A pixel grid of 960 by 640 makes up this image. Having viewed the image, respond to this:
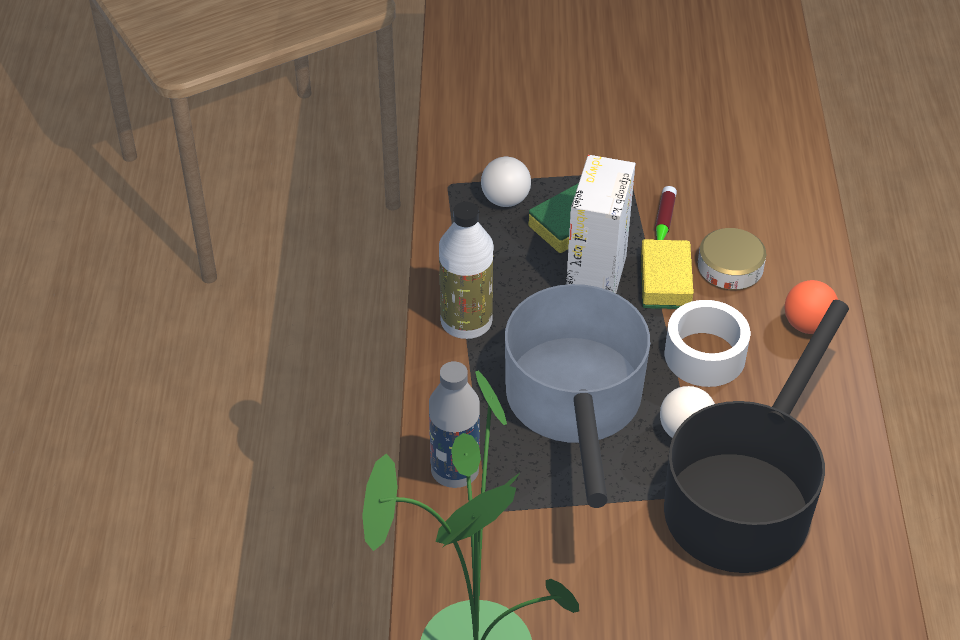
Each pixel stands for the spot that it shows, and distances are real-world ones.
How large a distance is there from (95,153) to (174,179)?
180 mm

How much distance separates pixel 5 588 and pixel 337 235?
0.907 meters

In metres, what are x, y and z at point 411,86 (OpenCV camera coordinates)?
(-0.140, -0.478, 3.341)

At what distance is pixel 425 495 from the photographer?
6.129 feet

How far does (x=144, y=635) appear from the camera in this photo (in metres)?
2.468

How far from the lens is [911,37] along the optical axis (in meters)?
3.454

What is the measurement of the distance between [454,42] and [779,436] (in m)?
0.878

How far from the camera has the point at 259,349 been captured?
285.6 centimetres

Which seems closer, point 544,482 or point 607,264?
point 544,482

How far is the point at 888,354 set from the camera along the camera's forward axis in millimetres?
2852

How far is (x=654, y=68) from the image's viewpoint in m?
2.389

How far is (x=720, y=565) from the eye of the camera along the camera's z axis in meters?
1.795

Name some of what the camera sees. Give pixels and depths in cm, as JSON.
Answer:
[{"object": "pot", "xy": [577, 357], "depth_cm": 200.4}, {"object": "ball", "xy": [808, 305], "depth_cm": 199.1}]

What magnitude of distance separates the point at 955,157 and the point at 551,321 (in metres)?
1.503

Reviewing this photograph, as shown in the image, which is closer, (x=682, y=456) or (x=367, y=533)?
(x=367, y=533)

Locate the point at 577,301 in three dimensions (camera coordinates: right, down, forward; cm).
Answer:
(11.8, -2.2, 197.9)

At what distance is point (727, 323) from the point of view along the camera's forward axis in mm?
2007

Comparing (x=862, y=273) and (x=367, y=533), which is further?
(x=862, y=273)
